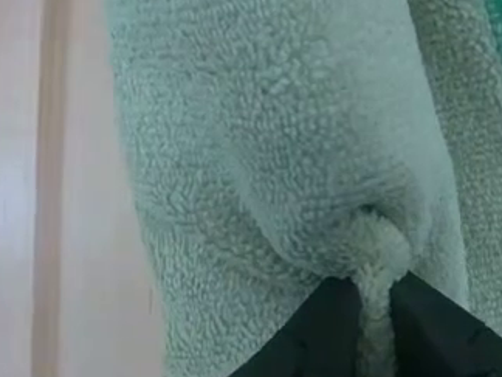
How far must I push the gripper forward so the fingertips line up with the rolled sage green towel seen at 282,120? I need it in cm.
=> 0.6
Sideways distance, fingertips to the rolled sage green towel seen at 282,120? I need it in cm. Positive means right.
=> -1.7
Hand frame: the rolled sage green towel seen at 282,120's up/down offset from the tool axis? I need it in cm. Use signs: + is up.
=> 3.4
